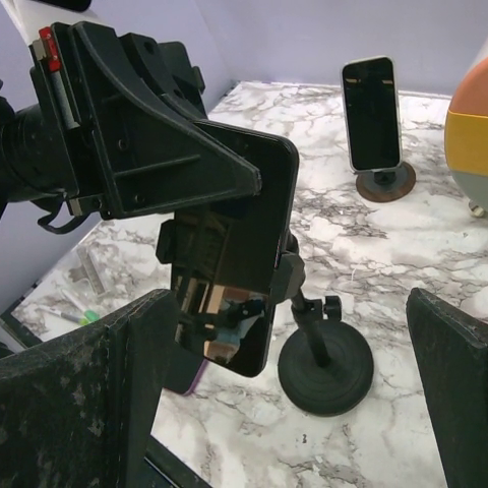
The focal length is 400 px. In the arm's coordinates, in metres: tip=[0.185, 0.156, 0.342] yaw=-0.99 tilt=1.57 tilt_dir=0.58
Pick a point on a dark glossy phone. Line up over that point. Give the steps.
Dark glossy phone: at (236, 254)
Spot straight below the gripper: (391, 474)
Error right in the image ≈ -0.044 m
Error up in the image ≈ 0.057 m
Image right, in the arm's axes = (cos(yaw), sin(yaw)) = (cos(-0.99), sin(-0.99)) = (0.549, -0.836)
Image up, in the arm's axes = (-sin(yaw), cos(yaw)) = (0.836, 0.549)
Move = error right × image right + error up × image up = -0.044 × (0.549, -0.836) + 0.057 × (0.836, 0.549) = (0.023, 0.068) m
New position = tip + move = (0.185, 0.156) + (0.023, 0.068) = (0.208, 0.224) m
Length of the move = √(0.023² + 0.068²) = 0.072 m
Lined up already (within 0.02 m)? 0.072 ≥ 0.02, so no
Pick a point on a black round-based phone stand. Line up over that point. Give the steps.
Black round-based phone stand: at (325, 371)
Spot straight below the gripper: (391, 474)
Error right in the image ≈ -0.058 m
Error up in the image ≈ 0.106 m
Image right, in the arm's axes = (cos(yaw), sin(yaw)) = (cos(-0.99), sin(-0.99)) = (0.549, -0.836)
Image up, in the arm's axes = (-sin(yaw), cos(yaw)) = (0.836, 0.549)
Move = error right × image right + error up × image up = -0.058 × (0.549, -0.836) + 0.106 × (0.836, 0.549) = (0.057, 0.107) m
New position = tip + move = (0.185, 0.156) + (0.057, 0.107) = (0.242, 0.263) m
Length of the move = √(0.057² + 0.107²) = 0.121 m
Lined up already (within 0.02 m)? 0.121 ≥ 0.02, so no
